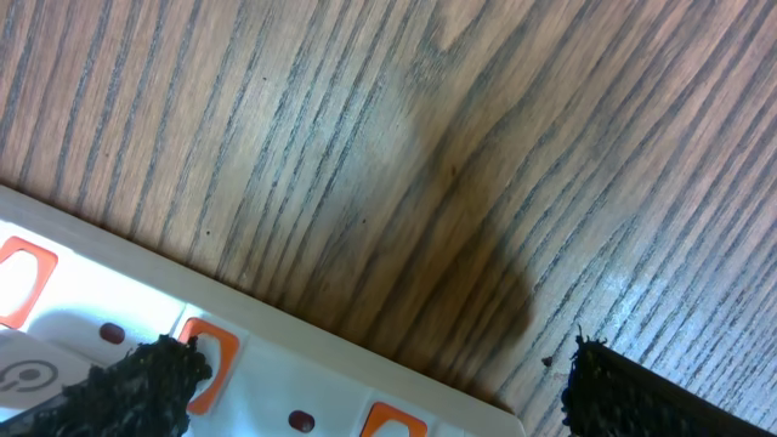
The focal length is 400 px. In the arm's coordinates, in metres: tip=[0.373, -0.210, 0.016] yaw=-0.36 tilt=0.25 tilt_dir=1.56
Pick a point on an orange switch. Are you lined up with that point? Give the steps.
Orange switch: pixel (226, 345)
Spot straight below the gripper: (392, 315)
Gap right in the picture ≈ -0.043 m
Gap up in the picture ≈ -0.001 m
Picture right, in the arm's axes = (cos(yaw), sin(yaw)) = (cos(-0.36), sin(-0.36)) = (0.936, -0.352)
Picture up, in the arm's axes = (-sin(yaw), cos(yaw)) = (0.352, 0.936)
Move = gap right * picture right + gap up * picture up = -0.043 * (0.936, -0.352) + (-0.001) * (0.352, 0.936) = (-0.041, 0.014) m
New position = tip + move = (0.373, -0.210) + (-0.041, 0.014) = (0.332, -0.196) m
Distance to move = sqrt((-0.041)^2 + 0.014^2) = 0.043 m
Lined up (within 0.02 m)? 0.043 >= 0.02, so no
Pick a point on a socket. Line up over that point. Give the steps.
Socket: pixel (304, 370)
Spot straight below the gripper: (392, 315)
Gap right in the picture ≈ -0.022 m
Gap up in the picture ≈ -0.007 m
Picture right, in the arm's axes = (cos(yaw), sin(yaw)) = (cos(-0.36), sin(-0.36)) = (0.936, -0.352)
Picture up, in the arm's axes = (-sin(yaw), cos(yaw)) = (0.352, 0.936)
Move = gap right * picture right + gap up * picture up = -0.022 * (0.936, -0.352) + (-0.007) * (0.352, 0.936) = (-0.023, 0.001) m
New position = tip + move = (0.373, -0.210) + (-0.023, 0.001) = (0.350, -0.209) m
Distance to move = sqrt((-0.023)^2 + 0.001^2) = 0.023 m
Lined up before the move (within 0.02 m)? 0.023 >= 0.02, so no
